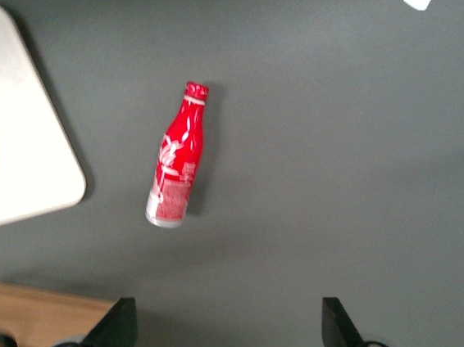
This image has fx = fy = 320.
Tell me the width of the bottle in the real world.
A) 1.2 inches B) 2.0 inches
B) 2.0 inches

